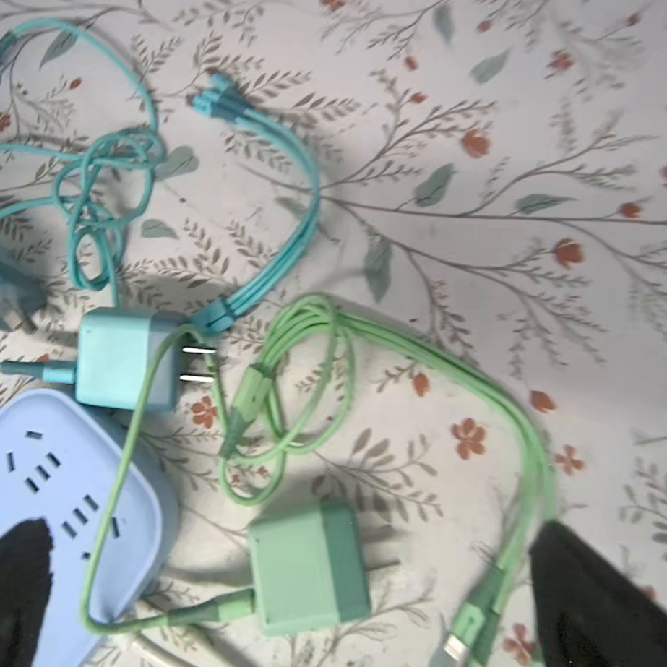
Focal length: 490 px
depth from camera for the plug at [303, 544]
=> Somewhere near 20.1cm.
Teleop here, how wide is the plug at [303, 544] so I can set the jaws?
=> The plug at [303, 544]: about 4.5cm.
